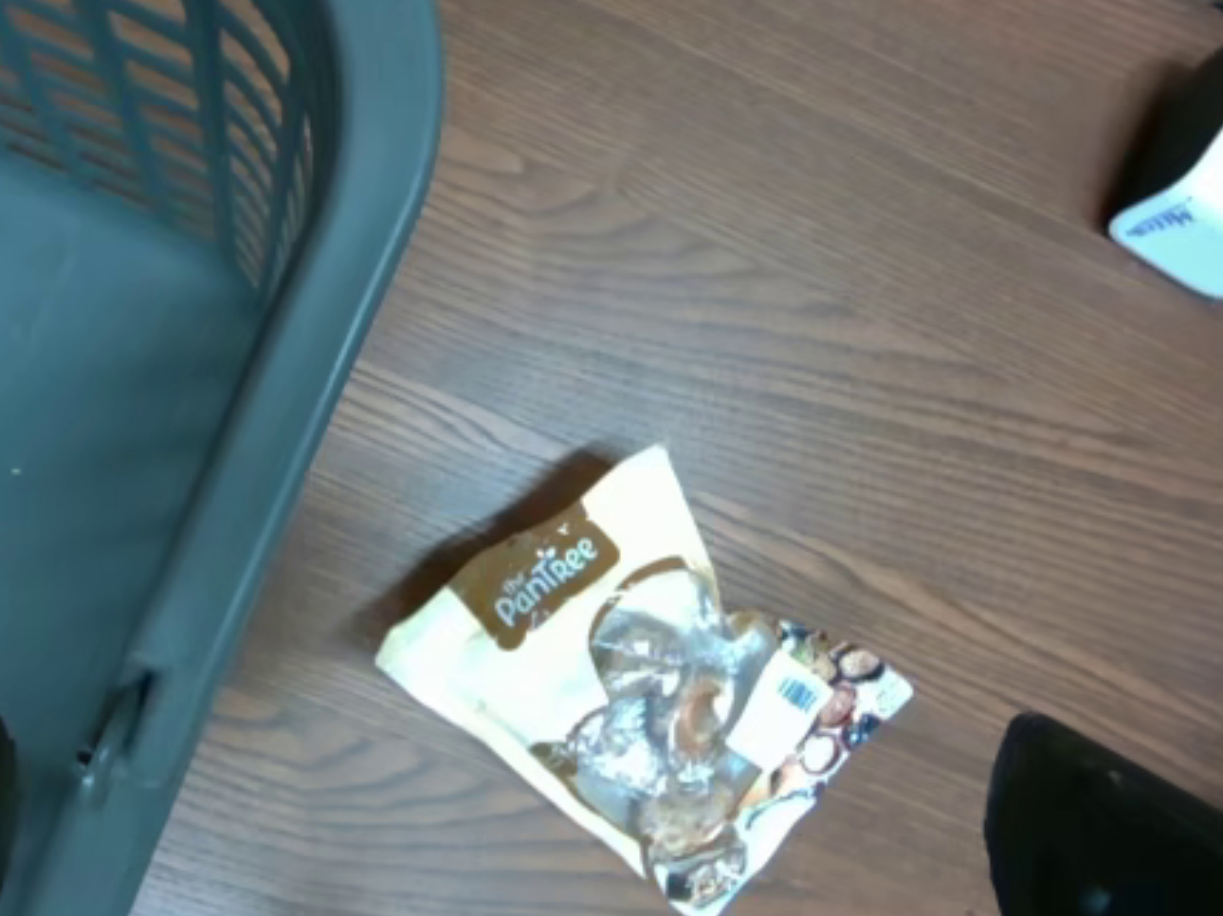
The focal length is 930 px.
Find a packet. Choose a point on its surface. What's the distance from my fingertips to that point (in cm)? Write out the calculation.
Where the fingertips would meet: at (482, 765), depth ≈ 9.5 cm
Packet: at (672, 709), depth ≈ 41.5 cm
Forward = object depth − fingertip depth = 41.5 − 9.5 = 32.0 cm
Right of the fingertips ≈ 8.2 cm
Down from the fingertips ≈ 8.8 cm
Distance = √(forward² + right² + down²) = √(32.0² + 8.2² + 8.8²) = 34.2 cm
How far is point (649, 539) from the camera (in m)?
0.42
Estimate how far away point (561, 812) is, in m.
0.43
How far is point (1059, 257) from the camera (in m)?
0.50
